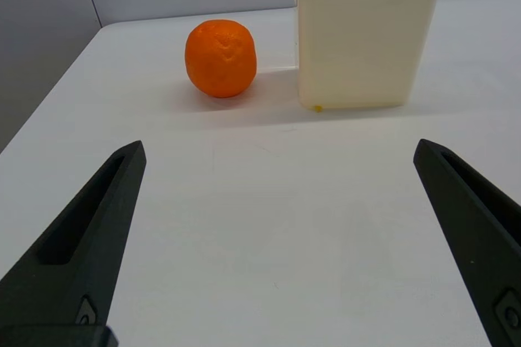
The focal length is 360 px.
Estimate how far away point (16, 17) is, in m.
0.581
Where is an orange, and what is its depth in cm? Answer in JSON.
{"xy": [219, 55], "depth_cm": 34.1}
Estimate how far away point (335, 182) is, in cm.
27.9
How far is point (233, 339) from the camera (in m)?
0.195
